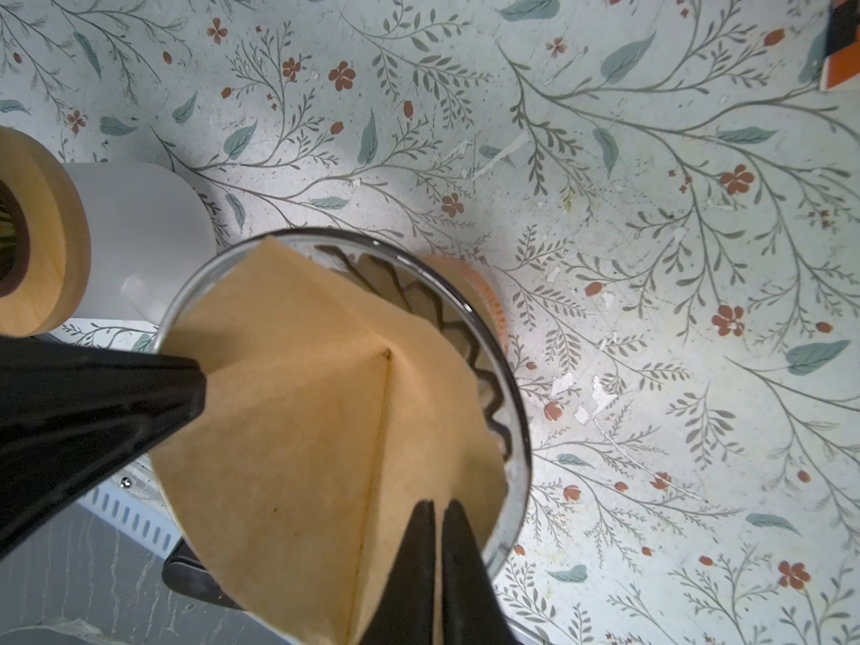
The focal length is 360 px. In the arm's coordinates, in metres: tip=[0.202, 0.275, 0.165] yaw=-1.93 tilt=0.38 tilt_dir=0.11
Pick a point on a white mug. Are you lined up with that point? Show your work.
White mug: at (142, 234)
Spot straight below the gripper: (443, 494)
Offset right in the image: about -0.189 m
Offset up in the image: about 0.077 m
Image right, in the arm's axes = (cos(yaw), sin(yaw)) = (cos(-1.93), sin(-1.93)) = (-0.352, -0.936)
Image up, in the arm's axes = (-sin(yaw), cos(yaw)) = (0.936, -0.352)
Move = offset right * image right + offset up * image up = -0.189 * (-0.352, -0.936) + 0.077 * (0.936, -0.352) = (0.139, 0.150) m
Target = tip + move = (0.202, 0.275) + (0.139, 0.150) = (0.341, 0.425) m
Distance to move = sqrt(0.139^2 + 0.150^2) = 0.205 m
Lined up (within 0.02 m)? 0.205 >= 0.02, so no
